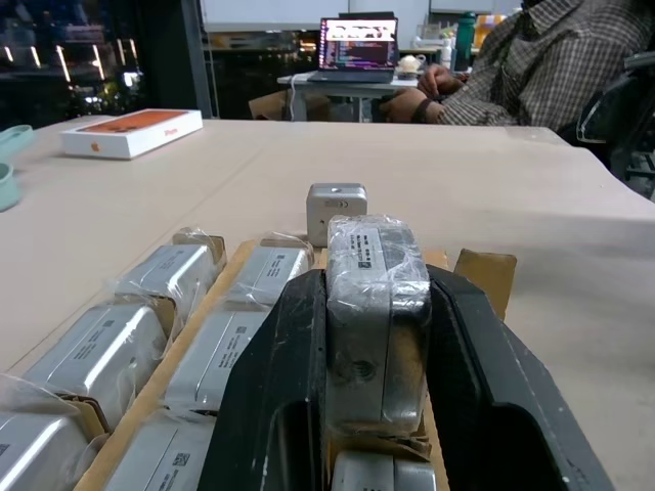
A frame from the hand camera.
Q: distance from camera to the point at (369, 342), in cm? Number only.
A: 8.1
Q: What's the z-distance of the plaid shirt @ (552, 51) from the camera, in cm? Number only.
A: 75.6
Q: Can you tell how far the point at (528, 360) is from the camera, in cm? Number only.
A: 6.4
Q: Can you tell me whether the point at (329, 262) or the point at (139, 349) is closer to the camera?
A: point at (329, 262)
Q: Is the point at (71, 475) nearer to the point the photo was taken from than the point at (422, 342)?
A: nope
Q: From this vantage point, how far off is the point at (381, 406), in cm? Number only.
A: 9.1
